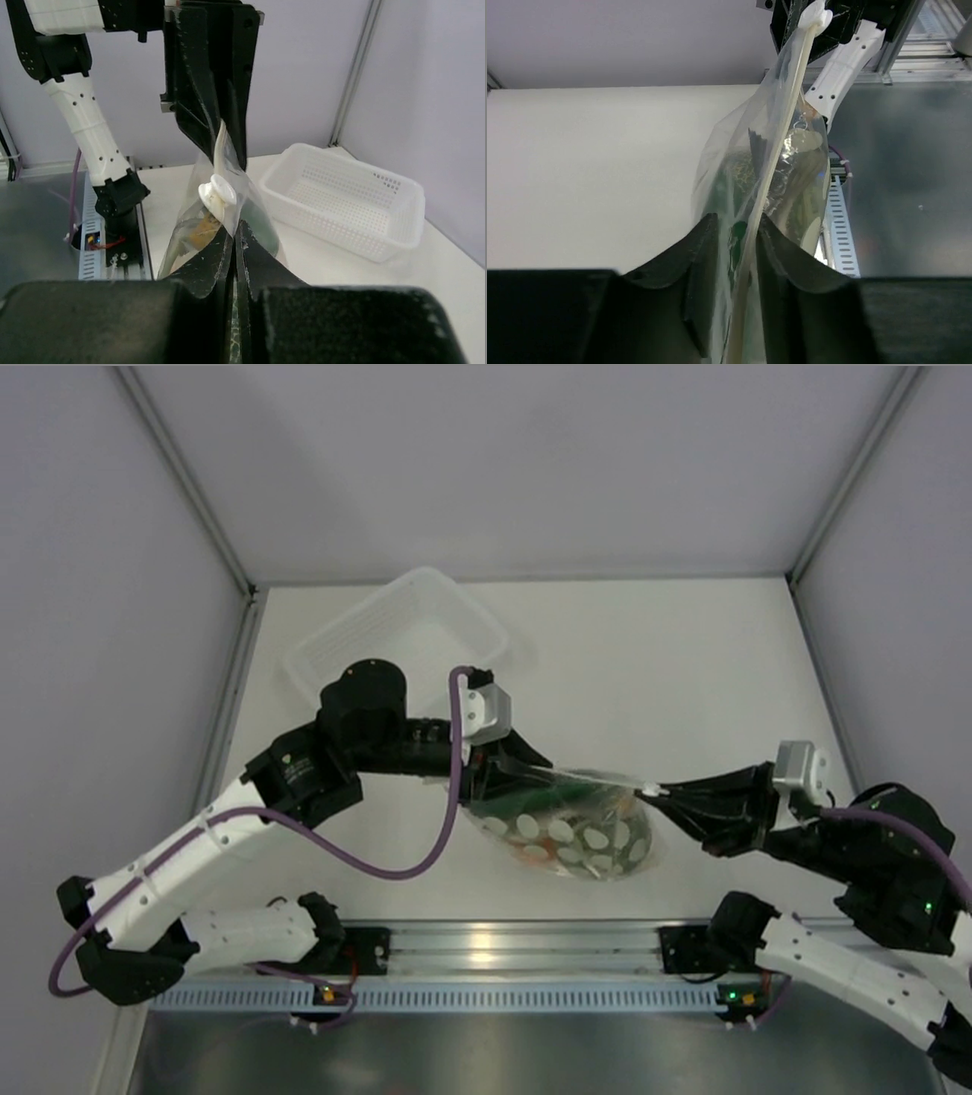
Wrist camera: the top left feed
| the basket at 345,201 length estimate | 14.0in |
